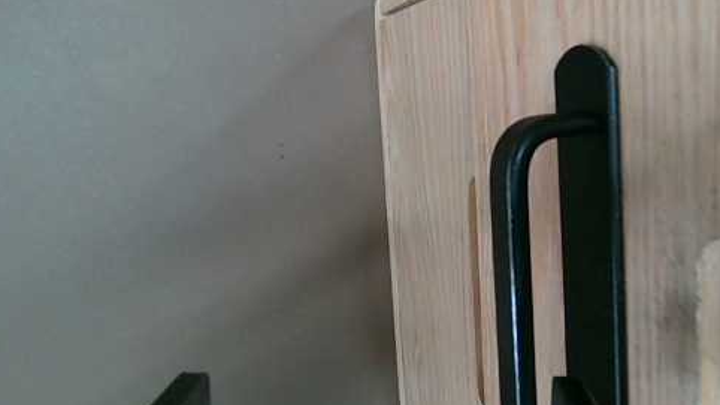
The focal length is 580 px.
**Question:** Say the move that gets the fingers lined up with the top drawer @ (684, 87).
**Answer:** Right by 7 cm, up by 8 cm

